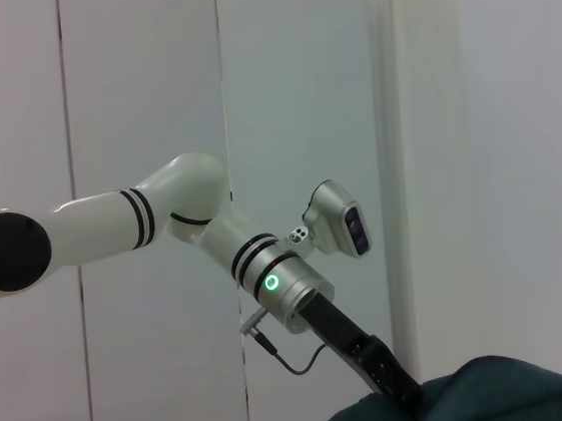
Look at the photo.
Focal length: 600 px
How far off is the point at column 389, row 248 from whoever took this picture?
The depth is 1.37 m.
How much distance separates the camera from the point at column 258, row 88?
Close to 1.37 m.
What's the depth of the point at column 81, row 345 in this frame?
It's about 1.31 m away.
